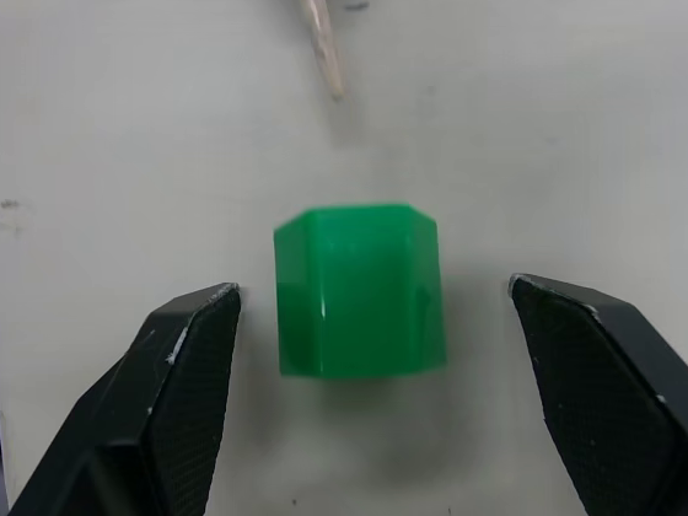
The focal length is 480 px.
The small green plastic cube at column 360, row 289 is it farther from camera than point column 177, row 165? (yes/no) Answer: No
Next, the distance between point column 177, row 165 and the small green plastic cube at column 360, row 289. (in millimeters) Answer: 58 mm
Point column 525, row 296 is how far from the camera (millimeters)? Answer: 99 mm
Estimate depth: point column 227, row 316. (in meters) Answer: 0.092 m
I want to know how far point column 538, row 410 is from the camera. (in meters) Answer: 0.098 m
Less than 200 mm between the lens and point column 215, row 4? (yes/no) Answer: Yes
